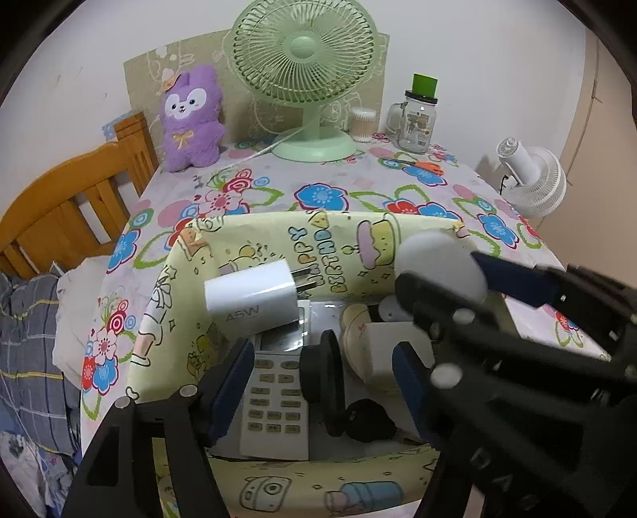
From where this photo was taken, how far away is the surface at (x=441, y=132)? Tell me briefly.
About 0.574 m from the camera.
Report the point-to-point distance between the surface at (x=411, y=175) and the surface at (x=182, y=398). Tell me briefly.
Looks like 0.450 m.
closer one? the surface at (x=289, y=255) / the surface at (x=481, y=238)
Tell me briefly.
The surface at (x=289, y=255) is the nearer one.
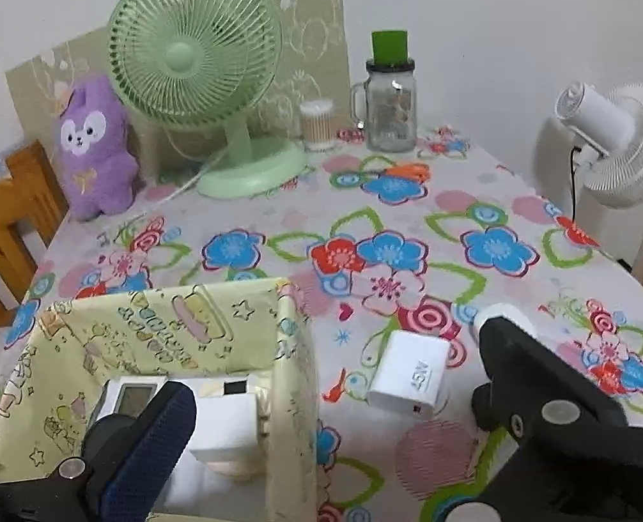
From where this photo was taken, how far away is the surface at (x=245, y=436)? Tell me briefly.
About 0.213 m from the camera.
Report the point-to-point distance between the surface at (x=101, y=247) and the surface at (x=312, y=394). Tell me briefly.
Looks like 0.402 m.
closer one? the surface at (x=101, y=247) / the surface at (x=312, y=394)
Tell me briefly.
The surface at (x=312, y=394) is the nearer one.
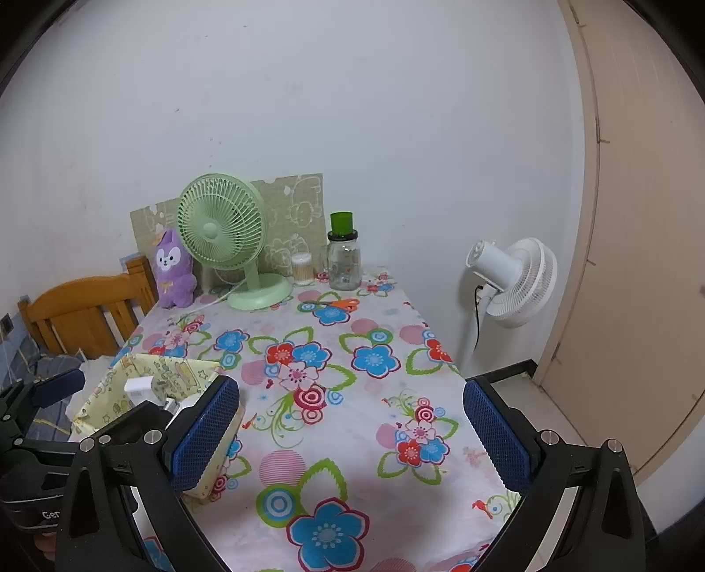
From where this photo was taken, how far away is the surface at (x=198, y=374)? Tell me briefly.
About 0.311 m from the camera.
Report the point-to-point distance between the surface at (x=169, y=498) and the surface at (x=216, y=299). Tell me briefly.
Looks like 0.702 m.
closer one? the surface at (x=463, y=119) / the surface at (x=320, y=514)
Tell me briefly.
The surface at (x=320, y=514) is the nearer one.
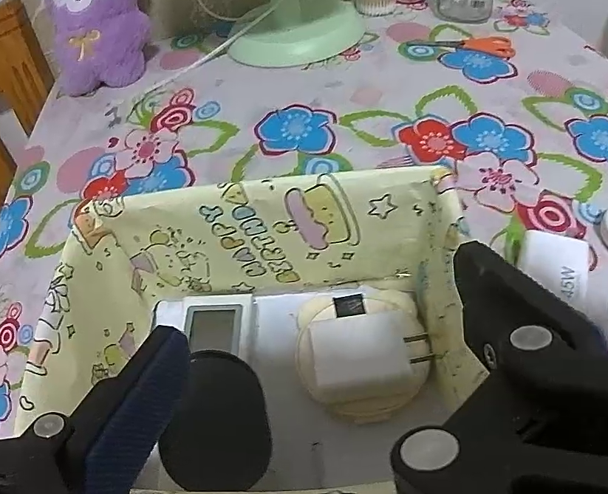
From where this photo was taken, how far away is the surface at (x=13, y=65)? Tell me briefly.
About 0.505 m from the camera.
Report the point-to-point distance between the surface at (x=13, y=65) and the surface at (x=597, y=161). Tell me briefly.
Looks like 0.710 m.
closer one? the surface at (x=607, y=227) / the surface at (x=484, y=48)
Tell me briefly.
The surface at (x=607, y=227) is the nearer one.
